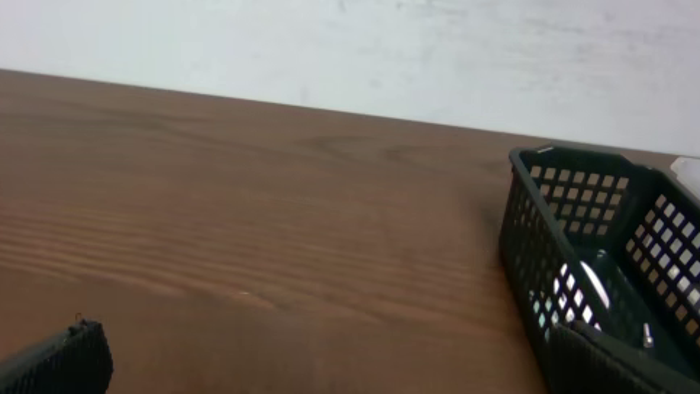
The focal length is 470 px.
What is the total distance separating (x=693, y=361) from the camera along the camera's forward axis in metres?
0.328

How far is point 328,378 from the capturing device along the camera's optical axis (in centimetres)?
28.3

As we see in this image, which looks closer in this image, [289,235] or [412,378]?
[412,378]

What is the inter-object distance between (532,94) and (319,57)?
273 millimetres

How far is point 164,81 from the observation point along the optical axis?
601 mm

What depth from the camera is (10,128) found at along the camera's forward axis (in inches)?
18.37

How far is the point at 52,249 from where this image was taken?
0.333 m

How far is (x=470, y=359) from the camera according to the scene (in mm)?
311

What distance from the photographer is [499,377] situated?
30.4cm

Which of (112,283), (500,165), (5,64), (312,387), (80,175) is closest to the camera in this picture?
(312,387)

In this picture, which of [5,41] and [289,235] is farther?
[5,41]

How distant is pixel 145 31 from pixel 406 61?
0.326 metres

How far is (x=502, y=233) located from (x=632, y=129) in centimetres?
35.3

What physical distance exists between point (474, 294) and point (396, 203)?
0.123 m

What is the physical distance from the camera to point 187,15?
55.2cm

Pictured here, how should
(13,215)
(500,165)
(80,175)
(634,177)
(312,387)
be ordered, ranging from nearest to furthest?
(312,387) → (13,215) → (634,177) → (80,175) → (500,165)

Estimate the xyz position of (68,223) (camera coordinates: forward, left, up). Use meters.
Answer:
(0.359, 0.223, -0.021)

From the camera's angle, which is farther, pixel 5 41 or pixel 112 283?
pixel 5 41

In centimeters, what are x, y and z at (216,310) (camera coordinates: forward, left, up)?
(31.2, 8.9, -7.6)

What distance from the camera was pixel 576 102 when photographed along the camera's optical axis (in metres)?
0.609

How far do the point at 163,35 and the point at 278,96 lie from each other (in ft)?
0.530

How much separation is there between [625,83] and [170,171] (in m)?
0.547

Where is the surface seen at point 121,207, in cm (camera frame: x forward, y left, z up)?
(38.5, 19.3, -0.9)
